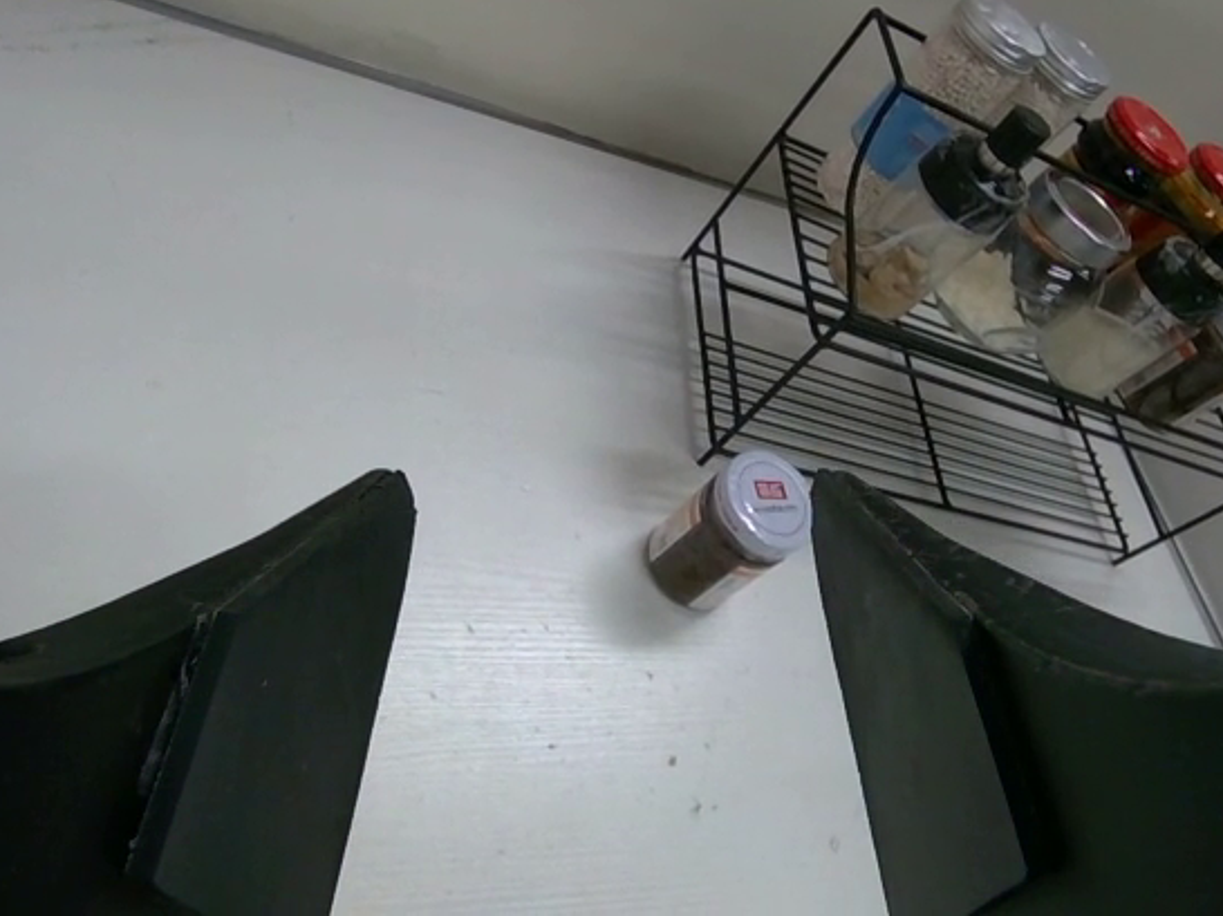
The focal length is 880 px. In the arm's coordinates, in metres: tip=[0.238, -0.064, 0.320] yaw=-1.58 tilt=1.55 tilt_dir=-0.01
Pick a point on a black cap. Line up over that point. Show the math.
Black cap: at (1020, 133)
Going straight down, the gripper lands at: (303, 834)
Offset right in the picture ≈ 0.241 m
Offset up in the picture ≈ 0.299 m
Picture right, in the arm's axes = (cos(yaw), sin(yaw)) = (cos(-1.58), sin(-1.58)) = (-0.009, -1.000)
Picture up, in the arm's axes = (-sin(yaw), cos(yaw)) = (1.000, -0.009)
Move = offset right * picture right + offset up * picture up = 0.241 * (-0.009, -1.000) + 0.299 * (1.000, -0.009) = (0.297, -0.244) m
New position = tip + move = (0.238, -0.064) + (0.297, -0.244) = (0.535, -0.308) m
Distance to move = sqrt(0.297^2 + (-0.244)^2) = 0.384 m
Lined up already (within 0.02 m)? 0.384 >= 0.02, so no
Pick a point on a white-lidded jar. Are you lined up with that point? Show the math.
White-lidded jar: at (751, 513)
Going straight down, the gripper lands at: (303, 834)
Offset right in the picture ≈ 0.180 m
Offset up in the picture ≈ 0.155 m
Picture right, in the arm's axes = (cos(yaw), sin(yaw)) = (cos(-1.58), sin(-1.58)) = (-0.009, -1.000)
Picture up, in the arm's axes = (-sin(yaw), cos(yaw)) = (1.000, -0.009)
Move = offset right * picture right + offset up * picture up = 0.180 * (-0.009, -1.000) + 0.155 * (1.000, -0.009) = (0.153, -0.181) m
New position = tip + move = (0.238, -0.064) + (0.153, -0.181) = (0.391, -0.245) m
Distance to move = sqrt(0.153^2 + (-0.181)^2) = 0.237 m
Lined up (within 0.02 m)? 0.237 >= 0.02, so no
